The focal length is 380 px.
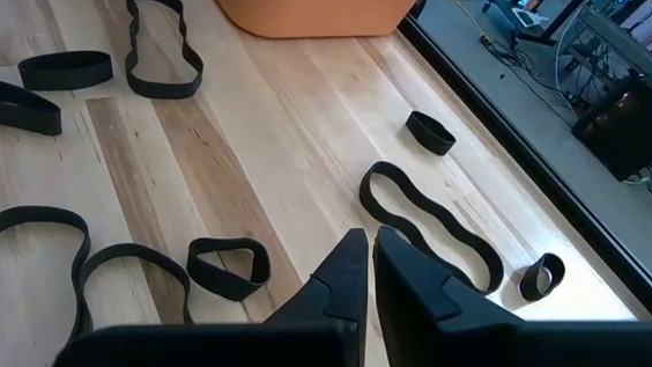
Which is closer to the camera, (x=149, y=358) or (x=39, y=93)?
(x=149, y=358)

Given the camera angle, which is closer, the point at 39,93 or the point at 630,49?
the point at 39,93

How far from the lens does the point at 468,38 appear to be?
2.773 m

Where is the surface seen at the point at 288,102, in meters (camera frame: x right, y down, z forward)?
(-0.036, -0.077, 0.360)

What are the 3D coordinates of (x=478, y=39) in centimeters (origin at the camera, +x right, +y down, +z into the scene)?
(116.8, -110.1, 282.2)

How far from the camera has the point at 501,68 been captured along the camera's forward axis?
2677 mm

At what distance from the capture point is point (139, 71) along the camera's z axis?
0.317 m

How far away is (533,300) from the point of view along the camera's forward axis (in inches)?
12.37

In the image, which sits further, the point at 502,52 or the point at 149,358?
the point at 502,52

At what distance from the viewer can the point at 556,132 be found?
240.0 centimetres

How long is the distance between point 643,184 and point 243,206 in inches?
119.97

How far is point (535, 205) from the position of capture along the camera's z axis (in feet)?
1.321

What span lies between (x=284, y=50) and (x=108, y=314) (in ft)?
0.995

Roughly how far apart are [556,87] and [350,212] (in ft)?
10.377

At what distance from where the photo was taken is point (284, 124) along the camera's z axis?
34.1cm

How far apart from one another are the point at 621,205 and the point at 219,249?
8.658ft

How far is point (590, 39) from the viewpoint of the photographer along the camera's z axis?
2.756m

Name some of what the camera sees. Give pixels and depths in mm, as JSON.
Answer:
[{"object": "orange basket", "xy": [309, 8], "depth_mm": 383}]
